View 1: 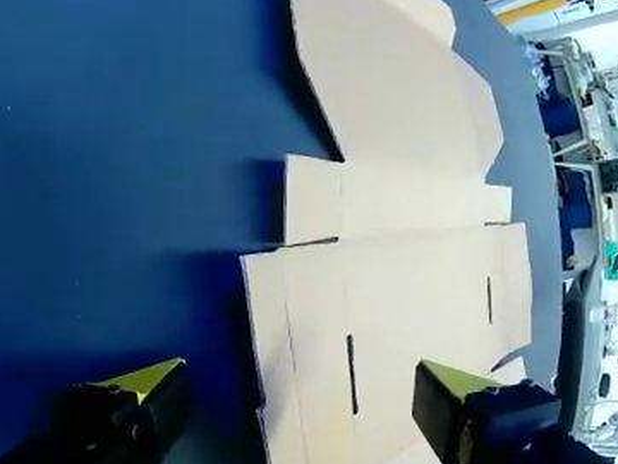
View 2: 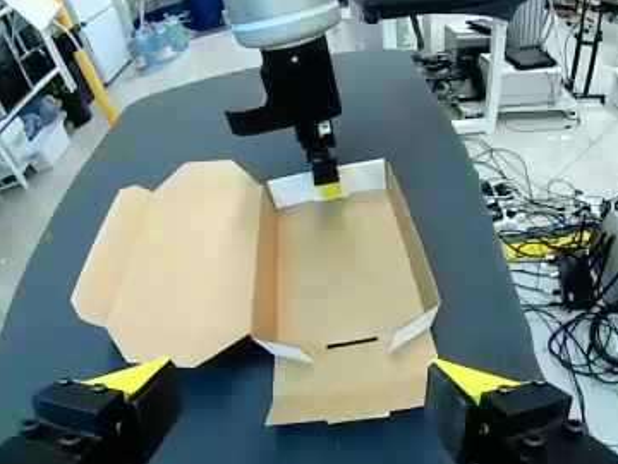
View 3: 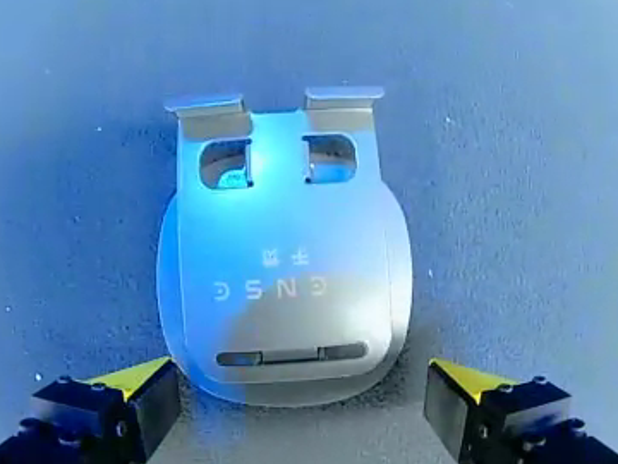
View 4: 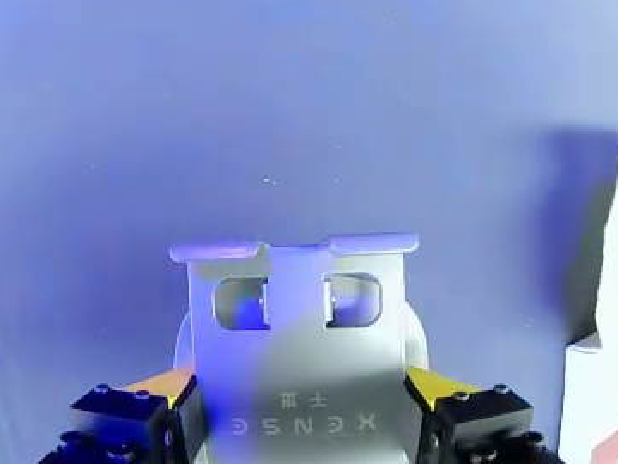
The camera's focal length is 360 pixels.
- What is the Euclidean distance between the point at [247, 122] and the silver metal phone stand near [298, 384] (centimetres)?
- 16.6 centimetres.
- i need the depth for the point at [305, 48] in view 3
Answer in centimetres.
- 12.4 centimetres.
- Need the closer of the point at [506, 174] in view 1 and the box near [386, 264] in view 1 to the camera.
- The box near [386, 264] in view 1.
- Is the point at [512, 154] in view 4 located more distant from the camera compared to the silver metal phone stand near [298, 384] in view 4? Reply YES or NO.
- YES.
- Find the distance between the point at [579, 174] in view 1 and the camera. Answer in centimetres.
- 328.6 centimetres.
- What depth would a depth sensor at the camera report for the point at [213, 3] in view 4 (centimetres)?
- 21.2 centimetres.
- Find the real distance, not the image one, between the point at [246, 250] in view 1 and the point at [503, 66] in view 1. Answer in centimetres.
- 52.8 centimetres.
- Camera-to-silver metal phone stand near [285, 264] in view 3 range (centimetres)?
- 9.8 centimetres.
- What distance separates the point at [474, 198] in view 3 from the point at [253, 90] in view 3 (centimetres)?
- 8.9 centimetres.
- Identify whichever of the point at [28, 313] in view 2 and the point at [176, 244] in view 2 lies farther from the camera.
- The point at [28, 313] in view 2.
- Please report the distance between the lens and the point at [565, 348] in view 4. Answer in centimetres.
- 23.6 centimetres.
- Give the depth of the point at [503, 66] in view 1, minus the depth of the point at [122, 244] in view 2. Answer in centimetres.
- 12.7 centimetres.
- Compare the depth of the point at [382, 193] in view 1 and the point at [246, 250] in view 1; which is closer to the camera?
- The point at [246, 250] in view 1.
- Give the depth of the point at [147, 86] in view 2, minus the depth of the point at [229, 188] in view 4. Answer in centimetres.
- 280.0 centimetres.
